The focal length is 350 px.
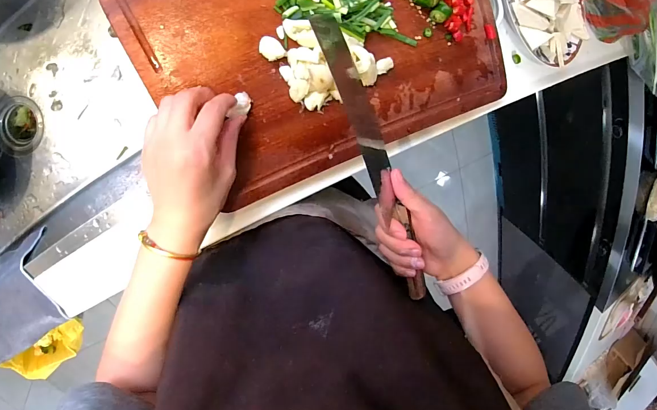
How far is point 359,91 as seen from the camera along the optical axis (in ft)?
1.16

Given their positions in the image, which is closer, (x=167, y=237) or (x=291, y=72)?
(x=167, y=237)

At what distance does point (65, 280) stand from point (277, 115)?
339mm

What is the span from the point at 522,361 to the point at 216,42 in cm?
43.7

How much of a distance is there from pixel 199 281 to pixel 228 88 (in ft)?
0.64

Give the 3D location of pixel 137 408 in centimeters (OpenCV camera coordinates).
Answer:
(-15.4, 16.9, 22.3)

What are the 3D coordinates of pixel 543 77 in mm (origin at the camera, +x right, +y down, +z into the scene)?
(345, -208, 450)

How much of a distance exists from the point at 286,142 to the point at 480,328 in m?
0.28

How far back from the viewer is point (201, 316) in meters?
0.29

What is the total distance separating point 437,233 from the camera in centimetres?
33.7

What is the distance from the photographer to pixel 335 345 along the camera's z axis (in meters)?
0.27

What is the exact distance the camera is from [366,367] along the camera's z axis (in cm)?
24.4

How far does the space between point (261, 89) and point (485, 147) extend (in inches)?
52.95

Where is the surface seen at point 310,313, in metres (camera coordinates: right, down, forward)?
(-0.014, 0.095, 0.299)

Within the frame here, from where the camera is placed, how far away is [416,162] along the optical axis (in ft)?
4.88

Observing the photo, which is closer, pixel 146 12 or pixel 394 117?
pixel 146 12

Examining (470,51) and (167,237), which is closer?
(167,237)

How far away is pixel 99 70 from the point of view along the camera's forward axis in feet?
1.41

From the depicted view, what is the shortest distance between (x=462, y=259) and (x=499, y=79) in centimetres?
23.9

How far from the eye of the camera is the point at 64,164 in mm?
469

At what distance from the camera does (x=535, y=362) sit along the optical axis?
0.31m
